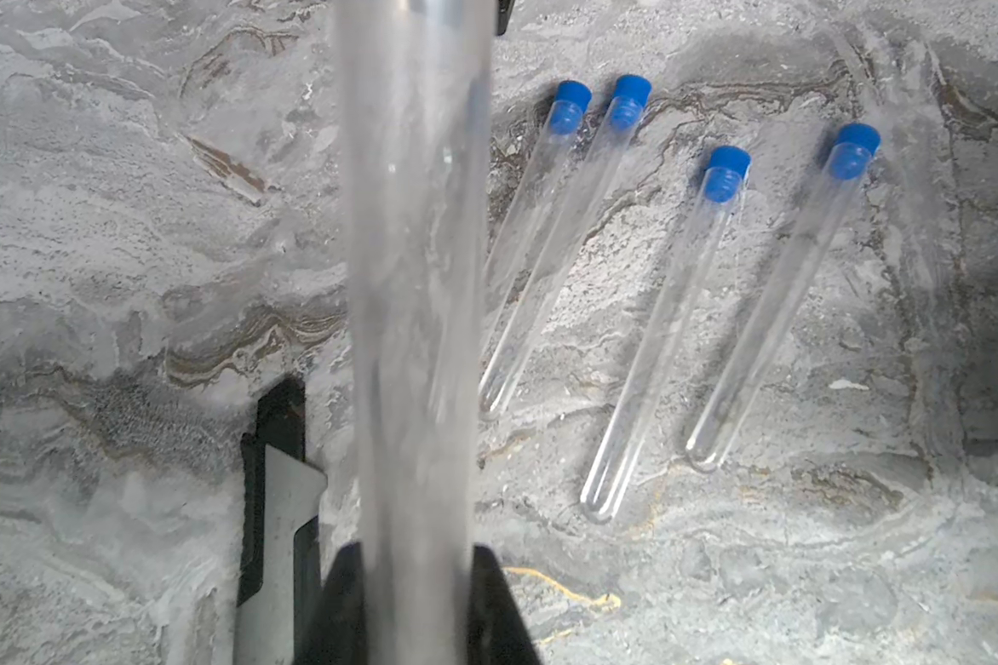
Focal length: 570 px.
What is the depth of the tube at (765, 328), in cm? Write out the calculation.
Physical size ≈ 15.8 cm
Edge pixels: (696, 467), (867, 125)
Size in pixels = √((867 − 696)² + (467 − 125)²) = 382 px
Distance = focal length × physical size / size in pixels = 570 × 15.8 / 382 = 23.6 cm
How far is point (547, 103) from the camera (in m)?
0.277
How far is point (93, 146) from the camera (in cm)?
28.2
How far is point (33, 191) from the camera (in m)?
0.277
